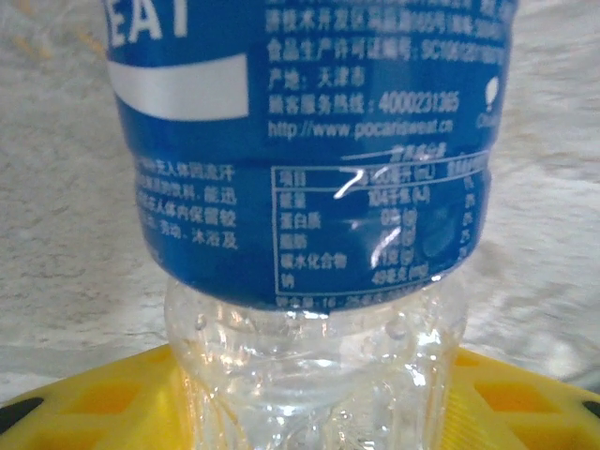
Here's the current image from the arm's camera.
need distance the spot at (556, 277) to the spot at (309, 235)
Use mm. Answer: Approx. 152 millimeters
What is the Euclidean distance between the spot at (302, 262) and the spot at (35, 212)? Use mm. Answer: Approx. 89 millimeters
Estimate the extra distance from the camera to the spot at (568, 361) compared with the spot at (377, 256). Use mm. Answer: Approx. 116 millimeters
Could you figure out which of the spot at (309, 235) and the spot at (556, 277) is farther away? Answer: The spot at (556, 277)
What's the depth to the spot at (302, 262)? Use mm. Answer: Approx. 60 millimeters
